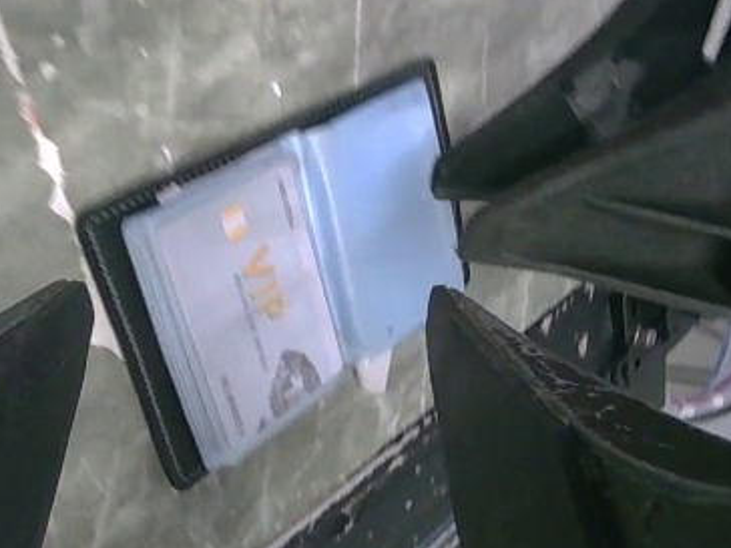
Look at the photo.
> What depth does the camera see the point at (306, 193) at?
27.1 cm
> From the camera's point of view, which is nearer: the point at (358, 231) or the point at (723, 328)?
the point at (358, 231)
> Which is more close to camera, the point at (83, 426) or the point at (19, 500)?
the point at (19, 500)
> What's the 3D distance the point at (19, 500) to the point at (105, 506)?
14.8 cm
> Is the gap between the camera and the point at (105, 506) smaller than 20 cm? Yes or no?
no
